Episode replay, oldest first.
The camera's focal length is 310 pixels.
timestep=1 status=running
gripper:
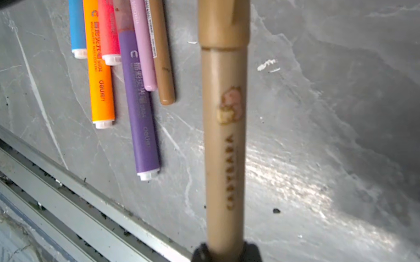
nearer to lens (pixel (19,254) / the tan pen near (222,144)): The tan pen near (222,144).
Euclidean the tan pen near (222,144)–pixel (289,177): 10.6cm.
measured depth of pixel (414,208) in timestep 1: 14.5cm.
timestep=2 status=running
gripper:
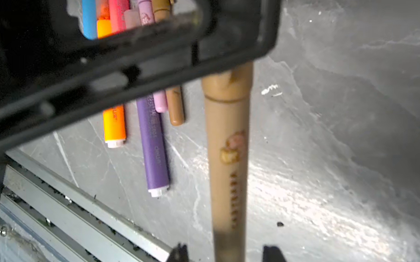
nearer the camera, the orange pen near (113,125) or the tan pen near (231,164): The tan pen.
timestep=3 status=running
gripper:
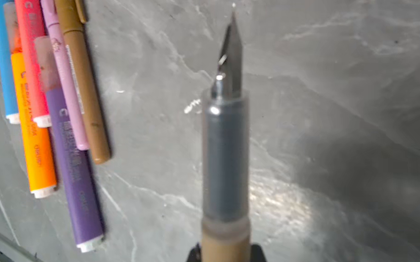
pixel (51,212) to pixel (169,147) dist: 12.2cm.
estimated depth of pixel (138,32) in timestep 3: 17.6cm.
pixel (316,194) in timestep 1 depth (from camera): 16.7cm.
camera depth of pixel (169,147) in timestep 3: 17.2cm.
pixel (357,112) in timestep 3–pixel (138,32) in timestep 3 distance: 12.4cm.
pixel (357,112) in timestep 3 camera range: 12.0cm.
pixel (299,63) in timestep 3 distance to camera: 12.9cm.
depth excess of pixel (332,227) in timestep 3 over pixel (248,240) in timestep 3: 5.4cm.
